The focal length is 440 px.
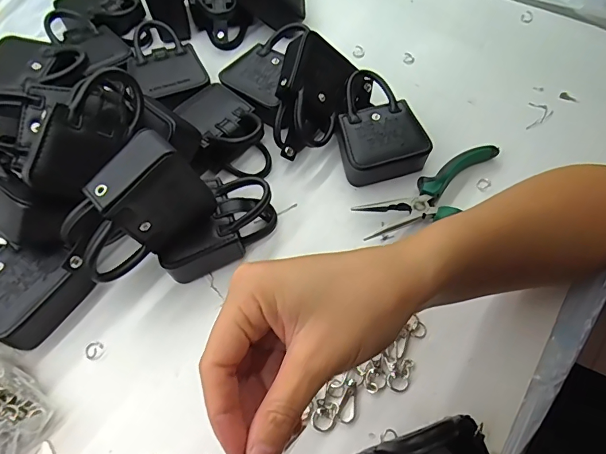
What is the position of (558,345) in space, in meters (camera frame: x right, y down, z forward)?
(0.198, 0.092, 0.328)

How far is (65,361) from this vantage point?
336 millimetres

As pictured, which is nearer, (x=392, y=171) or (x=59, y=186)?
(x=59, y=186)

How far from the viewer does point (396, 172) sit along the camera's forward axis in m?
0.399

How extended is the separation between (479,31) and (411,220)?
29.1 centimetres

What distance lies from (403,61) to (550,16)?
0.657ft

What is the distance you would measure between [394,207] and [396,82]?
18.0 centimetres

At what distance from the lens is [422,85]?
46.5 centimetres

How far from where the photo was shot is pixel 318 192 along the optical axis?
409mm

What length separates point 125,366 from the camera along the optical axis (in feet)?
1.112

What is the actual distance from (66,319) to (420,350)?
273mm

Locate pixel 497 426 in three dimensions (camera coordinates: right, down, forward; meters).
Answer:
(0.136, 0.139, 0.297)

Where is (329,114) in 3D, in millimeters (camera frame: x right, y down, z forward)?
(26, -104, 414)

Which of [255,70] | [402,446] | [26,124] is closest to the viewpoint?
[402,446]

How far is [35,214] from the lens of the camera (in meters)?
0.326

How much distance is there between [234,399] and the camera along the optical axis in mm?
199

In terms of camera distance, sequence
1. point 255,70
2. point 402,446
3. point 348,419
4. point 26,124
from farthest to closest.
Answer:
point 255,70, point 26,124, point 348,419, point 402,446

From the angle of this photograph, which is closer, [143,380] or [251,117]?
[143,380]

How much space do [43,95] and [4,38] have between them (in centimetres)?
12.8

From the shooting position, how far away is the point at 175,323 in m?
0.354

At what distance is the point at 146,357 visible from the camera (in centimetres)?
34.2

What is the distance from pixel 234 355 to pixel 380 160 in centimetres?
23.6

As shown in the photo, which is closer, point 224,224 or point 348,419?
point 348,419
